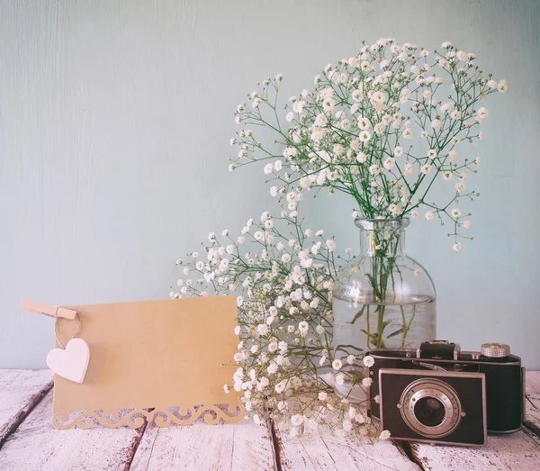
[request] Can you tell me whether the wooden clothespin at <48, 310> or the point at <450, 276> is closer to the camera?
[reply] the wooden clothespin at <48, 310>
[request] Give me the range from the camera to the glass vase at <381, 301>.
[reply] 69.6 cm
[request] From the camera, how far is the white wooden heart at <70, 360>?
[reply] 67.0 cm
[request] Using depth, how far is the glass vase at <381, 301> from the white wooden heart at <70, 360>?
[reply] 27.0 cm
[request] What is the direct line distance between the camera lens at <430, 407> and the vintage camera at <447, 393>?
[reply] 1.9 cm
